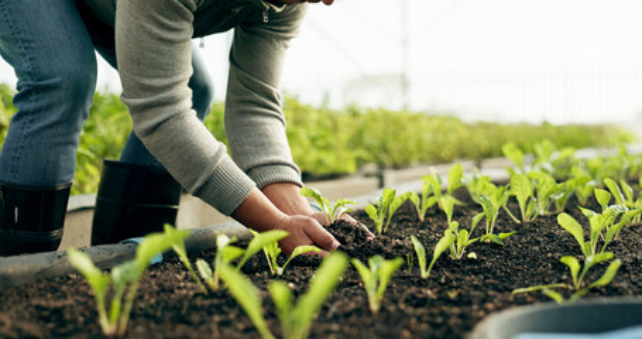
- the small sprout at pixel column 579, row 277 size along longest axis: 17cm
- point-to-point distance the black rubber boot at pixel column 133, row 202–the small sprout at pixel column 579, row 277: 92cm
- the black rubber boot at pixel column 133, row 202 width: 17cm
